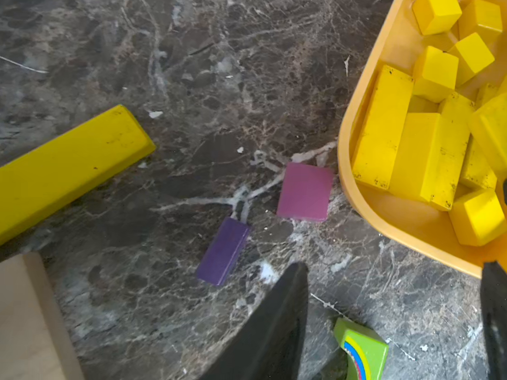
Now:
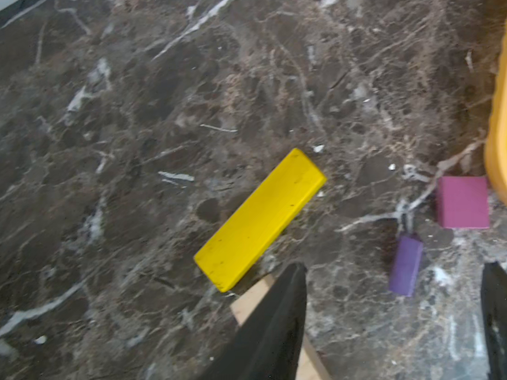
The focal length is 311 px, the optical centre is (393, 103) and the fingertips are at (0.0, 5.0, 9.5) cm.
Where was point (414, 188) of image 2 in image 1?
[260, 176]
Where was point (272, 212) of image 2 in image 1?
[62, 172]
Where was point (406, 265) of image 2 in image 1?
[221, 254]
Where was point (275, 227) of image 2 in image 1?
[61, 191]
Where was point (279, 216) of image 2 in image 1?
[71, 178]
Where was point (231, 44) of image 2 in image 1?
out of view
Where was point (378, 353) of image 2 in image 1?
[167, 359]
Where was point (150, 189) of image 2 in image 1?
out of view
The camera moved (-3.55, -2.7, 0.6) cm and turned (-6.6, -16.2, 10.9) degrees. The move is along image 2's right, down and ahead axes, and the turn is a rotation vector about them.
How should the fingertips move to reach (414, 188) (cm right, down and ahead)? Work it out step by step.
Match in image 1: (260, 176)
Lens distortion: small
Without the rotation = (260, 176) rotated by (6.6, 16.2, -10.9) degrees = (368, 149)
Disparity in x = 368 − 414 = -46 px
Pixels from centre = 368 − 393 = -25 px
Depth = (focal length × move right − pixels from centre × move ahead) ÷ disparity = (311 × (-3.55) − (-25) × 0.6) ÷ (-46) = (-1104.05 − (-15)) ÷ (-46) = -1089.05 ÷ (-46) = 23.7 cm
Right of the camera ≈ 1.6 cm
Down from the camera ≈ 6.1 cm
From the fingertips = (right, down, depth) − fingertips = (1.6, 6.1, 23.7) − (0.0, 5.0, 9.5) = (1.6, 1.1, 14.2) cm
Is that point where the fingertips would close? no
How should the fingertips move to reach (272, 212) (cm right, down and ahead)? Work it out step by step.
Match in image 1: (62, 172)
Lens distortion: small
Without the rotation = (62, 172) rotated by (6.6, 16.2, -10.9) degrees = (225, 166)
Disparity in x = 225 − 272 = -47 px
Pixels from centre = 225 − 393 = -168 px
Depth = (focal length × move right − pixels from centre × move ahead) ÷ disparity = (311 × (-3.55) − (-168) × 0.6) ÷ (-47) = (-1104.05 − (-100.8)) ÷ (-47) = -1003.25 ÷ (-47) = 21.3 cm
Right of the camera ≈ -8.3 cm
Down from the camera ≈ 7.0 cm
From the fingertips = (right, down, depth) − fingertips = (-8.3, 7.0, 21.3) − (0.0, 5.0, 9.5) = (-8.3, 2.0, 11.8) cm
Is that point where the fingertips would close? no
